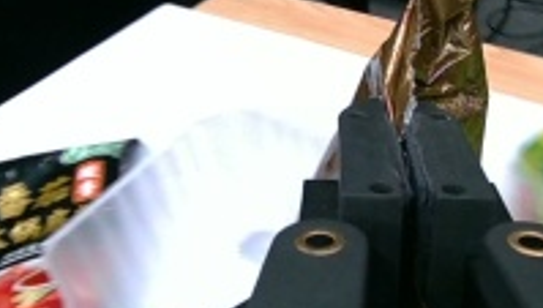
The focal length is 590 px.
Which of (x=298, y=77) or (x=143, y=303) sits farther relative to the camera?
(x=298, y=77)

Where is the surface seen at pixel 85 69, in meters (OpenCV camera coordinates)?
(-0.169, -0.079, 0.568)

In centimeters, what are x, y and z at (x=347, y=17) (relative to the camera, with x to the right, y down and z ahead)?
(7.7, -13.6, 58.1)

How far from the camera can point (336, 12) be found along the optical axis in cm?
59.6

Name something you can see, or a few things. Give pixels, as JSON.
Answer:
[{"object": "clear plastic tray", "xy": [159, 222]}]

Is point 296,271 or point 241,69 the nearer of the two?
point 296,271

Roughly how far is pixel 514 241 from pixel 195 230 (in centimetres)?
28.6

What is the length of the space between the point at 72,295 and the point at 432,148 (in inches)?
9.52

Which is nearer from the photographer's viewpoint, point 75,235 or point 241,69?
point 75,235

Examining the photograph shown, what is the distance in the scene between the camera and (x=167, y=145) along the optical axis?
1.019 feet

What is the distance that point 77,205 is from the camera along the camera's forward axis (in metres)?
0.388

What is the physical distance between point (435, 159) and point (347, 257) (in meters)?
0.027

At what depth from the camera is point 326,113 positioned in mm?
447

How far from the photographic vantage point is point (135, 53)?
570mm

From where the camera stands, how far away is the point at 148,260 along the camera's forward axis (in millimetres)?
327

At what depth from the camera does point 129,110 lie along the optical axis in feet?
1.651

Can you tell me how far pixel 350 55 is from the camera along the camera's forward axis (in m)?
0.497
